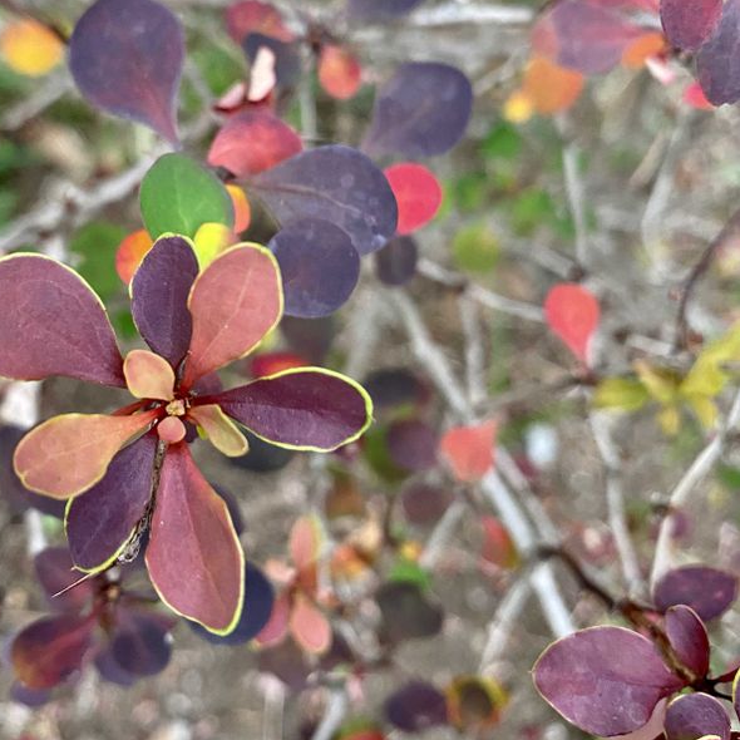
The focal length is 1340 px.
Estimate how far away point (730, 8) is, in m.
0.177
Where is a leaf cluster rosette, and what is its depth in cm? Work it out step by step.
Location: (161, 412)
Edges: (18, 253), (243, 573)
Size in the image = sqrt((243 - 18)^2 + (573 - 253)^2) = 391 px
Actual size ≈ 4.9 cm
Distance from the camera = focal length * actual size / size in the image = 1340 * 4.9 / 391 = 16.8 cm
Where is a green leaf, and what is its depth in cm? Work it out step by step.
Location: (182, 197)
Edges: (139, 191), (232, 206)
Size in the image = sqrt((232 - 139)^2 + (206 - 191)^2) = 94 px
Actual size ≈ 1.2 cm
Distance from the camera = focal length * actual size / size in the image = 1340 * 1.2 / 94 = 17.1 cm
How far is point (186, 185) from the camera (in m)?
0.176
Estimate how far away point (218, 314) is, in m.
0.161
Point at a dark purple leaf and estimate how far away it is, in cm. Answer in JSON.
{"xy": [31, 321], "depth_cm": 16.4}
